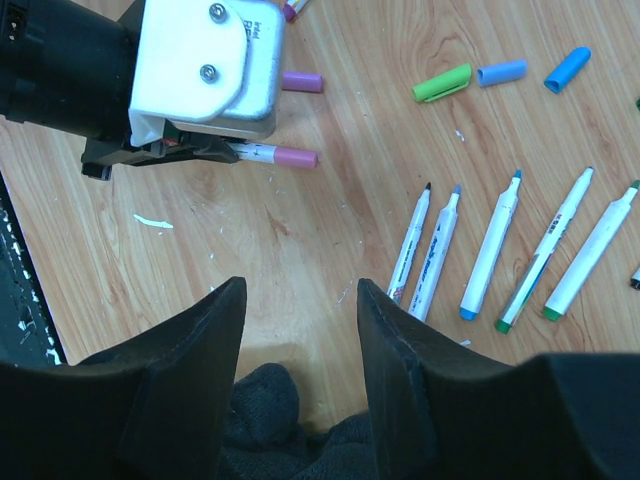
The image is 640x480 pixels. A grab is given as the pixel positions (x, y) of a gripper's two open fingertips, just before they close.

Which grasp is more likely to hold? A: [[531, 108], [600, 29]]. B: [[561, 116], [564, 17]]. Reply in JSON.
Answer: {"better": "A", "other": "slips"}

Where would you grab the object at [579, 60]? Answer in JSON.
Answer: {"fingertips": [[546, 54], [585, 85]]}

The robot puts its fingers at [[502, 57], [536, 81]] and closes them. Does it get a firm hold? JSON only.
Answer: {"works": false, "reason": "slips"}

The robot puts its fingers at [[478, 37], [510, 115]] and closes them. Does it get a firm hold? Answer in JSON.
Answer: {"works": true}

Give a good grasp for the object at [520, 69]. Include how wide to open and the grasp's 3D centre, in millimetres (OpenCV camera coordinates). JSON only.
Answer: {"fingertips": [[495, 52], [504, 98]], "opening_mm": 34, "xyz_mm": [130, -116, 275]}

